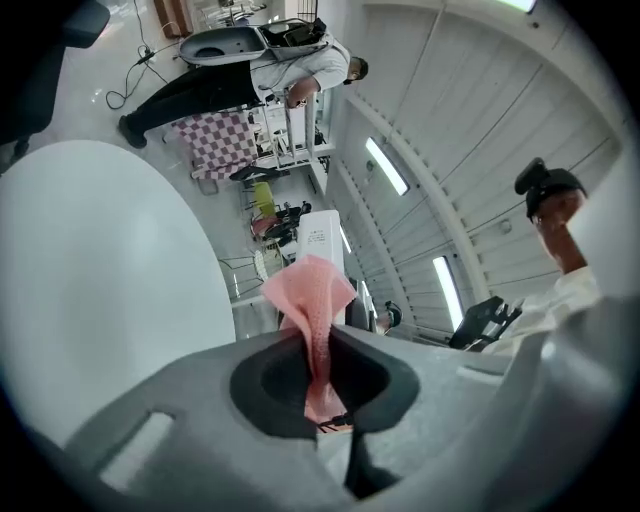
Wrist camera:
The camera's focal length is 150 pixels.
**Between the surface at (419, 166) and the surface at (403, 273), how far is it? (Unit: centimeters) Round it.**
Somewhere around 225 cm.

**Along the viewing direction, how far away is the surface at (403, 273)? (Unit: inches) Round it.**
Somewhere near 125 in.

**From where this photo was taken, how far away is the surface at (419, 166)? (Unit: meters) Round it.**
About 1.79 m.

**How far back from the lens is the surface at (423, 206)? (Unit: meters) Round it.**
Around 2.12 m.

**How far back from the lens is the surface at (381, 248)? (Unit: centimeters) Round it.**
356 cm.

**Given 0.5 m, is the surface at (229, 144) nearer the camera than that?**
no

